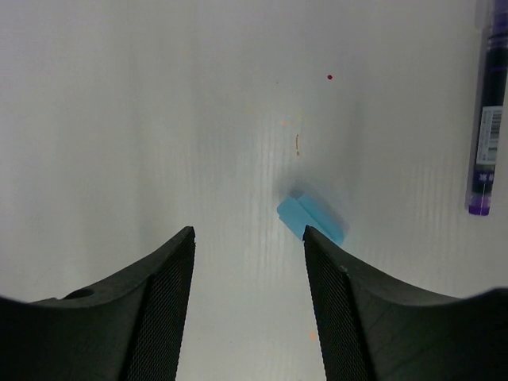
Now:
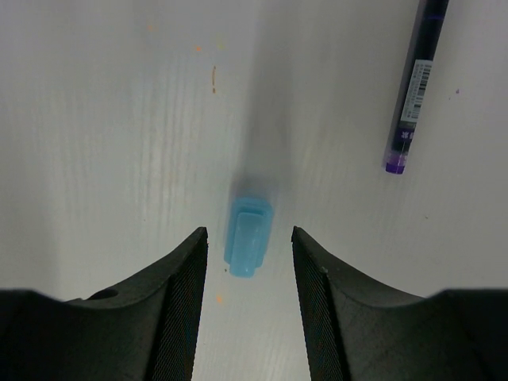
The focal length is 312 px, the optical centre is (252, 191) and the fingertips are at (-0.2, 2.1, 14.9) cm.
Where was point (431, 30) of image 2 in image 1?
[495, 80]
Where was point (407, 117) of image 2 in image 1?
[483, 160]
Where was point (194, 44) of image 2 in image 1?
[281, 120]
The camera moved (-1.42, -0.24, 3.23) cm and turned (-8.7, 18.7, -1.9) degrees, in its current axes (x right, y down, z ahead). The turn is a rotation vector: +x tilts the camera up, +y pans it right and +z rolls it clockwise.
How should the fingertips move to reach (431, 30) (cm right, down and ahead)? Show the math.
In image 1: (495, 80)
Lens distortion: small
With the camera's turn undone = (495, 80) rotated by (8.7, -18.7, 1.9) degrees = (373, 54)
Disparity in x = 373 - 431 = -58 px
Pixels from centre = 373 - 252 = 121 px
Depth = (focal length * move right - pixels from centre * move ahead) / disparity = (312 * (-1.42) - 121 * 3.23) / (-58) = (-443.04 - 390.83) / (-58) = -833.87 / (-58) = 14.4 cm
Right of the camera ≈ 8.4 cm
Down from the camera ≈ -7.5 cm
From the fingertips = (right, down, depth) - fingertips = (8.4, -7.5, 14.4) - (-0.2, 2.1, 14.9) = (8.6, -9.6, -0.5) cm
If I closed now, would that point be between the fingertips? no
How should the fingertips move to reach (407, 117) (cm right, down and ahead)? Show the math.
In image 1: (483, 160)
Lens distortion: small
With the camera's turn undone = (483, 160) rotated by (8.7, -18.7, 1.9) degrees = (357, 125)
Disparity in x = 357 - 407 = -50 px
Pixels from centre = 357 - 252 = 105 px
Depth = (focal length * move right - pixels from centre * move ahead) / disparity = (312 * (-1.42) - 105 * 3.23) / (-50) = (-443.04 - 339.15) / (-50) = -782.19 / (-50) = 15.6 cm
Right of the camera = (x - centre x) * depth / focal length = (407 - 252) * 15.6 / 312 = 7.8 cm
Down from the camera = (y - centre y) * depth / focal length = (117 - 191) * 15.6 / 312 = -3.7 cm
From the fingertips = (right, down, depth) - fingertips = (7.8, -3.7, 15.6) - (-0.2, 2.1, 14.9) = (8.0, -5.8, 0.7) cm
If I closed now, would that point be between the fingertips? no
